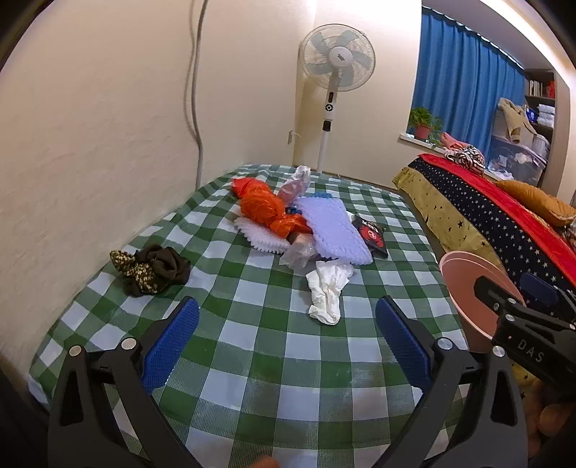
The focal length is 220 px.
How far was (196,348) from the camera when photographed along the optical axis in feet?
0.536

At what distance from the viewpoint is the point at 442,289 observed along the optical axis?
0.832 feet

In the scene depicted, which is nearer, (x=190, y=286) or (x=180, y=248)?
(x=190, y=286)

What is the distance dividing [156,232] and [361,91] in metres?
1.530

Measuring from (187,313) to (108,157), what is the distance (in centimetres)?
22.9

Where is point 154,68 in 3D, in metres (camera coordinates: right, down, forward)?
(-0.182, -0.227, 0.195)

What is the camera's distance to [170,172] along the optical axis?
0.322 metres

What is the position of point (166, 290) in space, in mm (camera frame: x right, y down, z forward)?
(-130, 59, 207)

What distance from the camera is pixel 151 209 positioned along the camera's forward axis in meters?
0.295

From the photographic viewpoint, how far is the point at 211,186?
0.438 m

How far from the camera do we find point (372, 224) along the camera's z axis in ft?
1.210

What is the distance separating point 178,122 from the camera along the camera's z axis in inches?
11.80

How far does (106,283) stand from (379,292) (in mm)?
332

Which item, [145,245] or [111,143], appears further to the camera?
[145,245]

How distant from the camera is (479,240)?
1.401 ft

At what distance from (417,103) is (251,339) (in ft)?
7.779

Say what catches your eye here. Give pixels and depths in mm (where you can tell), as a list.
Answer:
- orange bag (261, 207): 300 mm
- checked table (274, 364): 168 mm
- crumpled white tissue (328, 292): 231 mm
- lilac foam sheet (333, 230): 284 mm
- clear plastic bag (299, 252)
